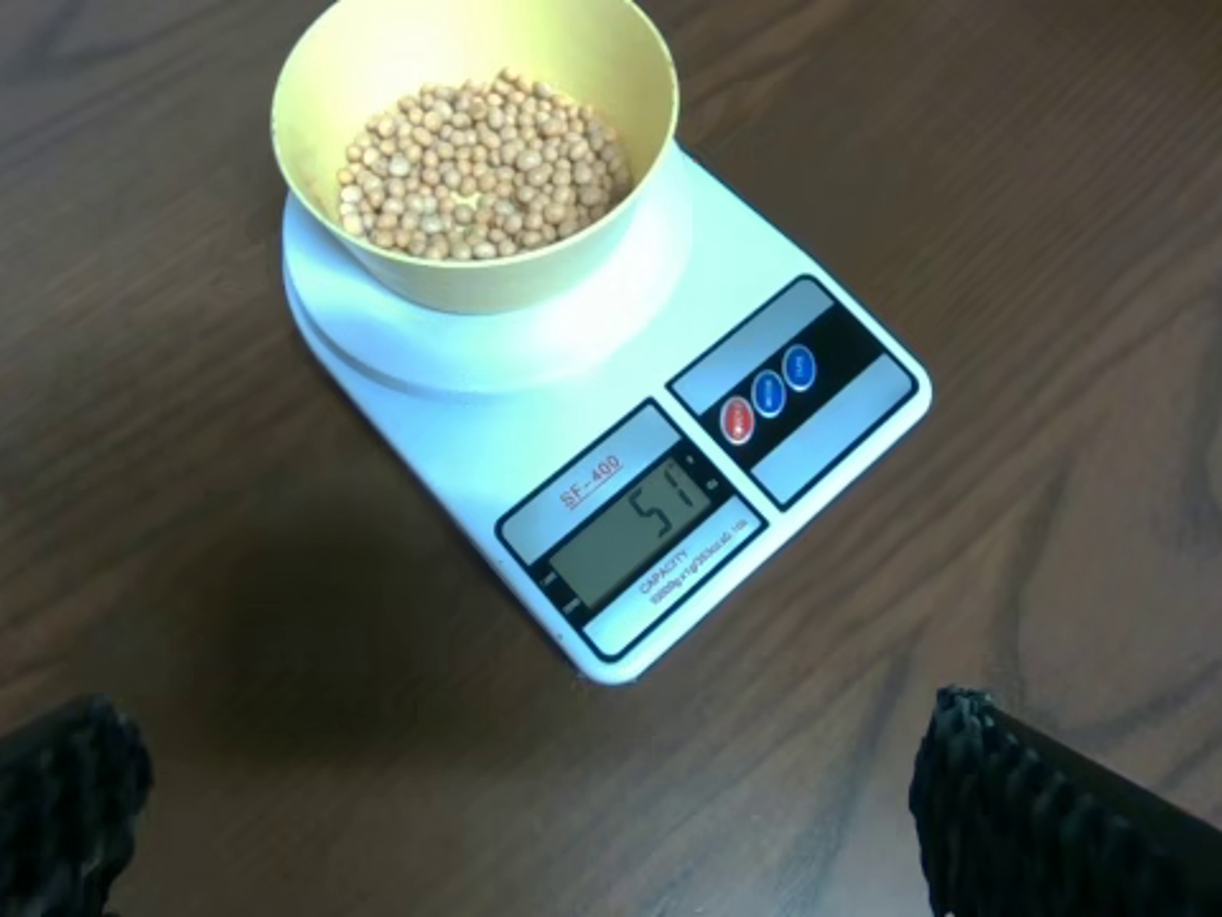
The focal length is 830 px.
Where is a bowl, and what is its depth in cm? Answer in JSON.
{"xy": [385, 47], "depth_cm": 27.0}
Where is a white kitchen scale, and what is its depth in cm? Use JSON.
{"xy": [635, 424], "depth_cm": 26.5}
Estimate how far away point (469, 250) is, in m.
0.256
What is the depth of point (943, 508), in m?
0.272
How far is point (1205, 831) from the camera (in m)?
0.065
